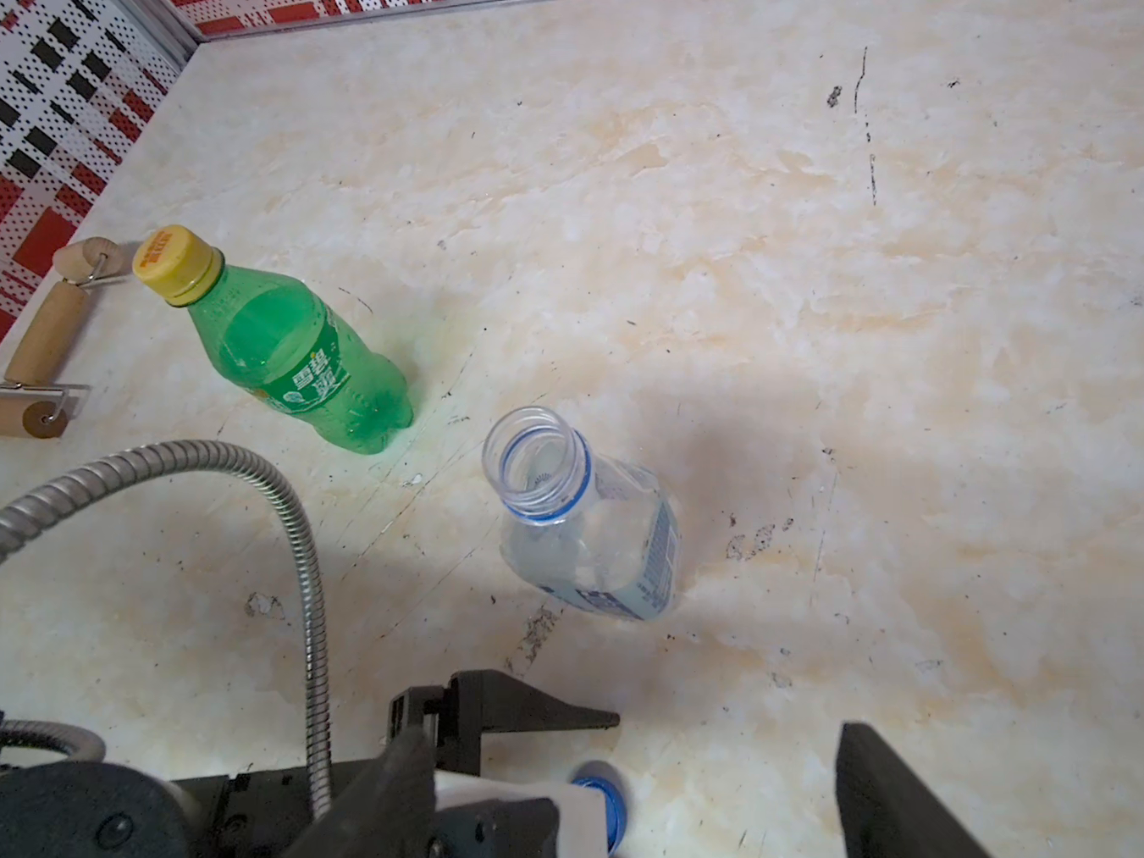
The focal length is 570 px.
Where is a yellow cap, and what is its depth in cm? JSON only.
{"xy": [176, 263], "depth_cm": 25.4}
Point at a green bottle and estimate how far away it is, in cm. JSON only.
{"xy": [284, 348], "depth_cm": 29.6}
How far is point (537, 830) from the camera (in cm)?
14.8
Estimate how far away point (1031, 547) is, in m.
0.278
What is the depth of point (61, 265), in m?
0.514
